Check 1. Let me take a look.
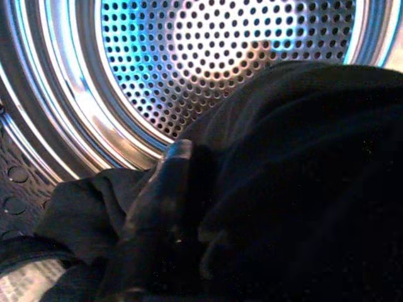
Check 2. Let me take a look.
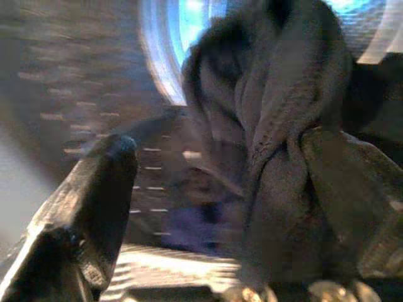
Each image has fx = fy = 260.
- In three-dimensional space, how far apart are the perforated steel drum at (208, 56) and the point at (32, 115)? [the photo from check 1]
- Roughly 26.1 cm
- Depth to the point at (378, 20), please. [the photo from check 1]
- Roughly 28.4 cm
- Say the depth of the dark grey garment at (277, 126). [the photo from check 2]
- Roughly 8.5 cm
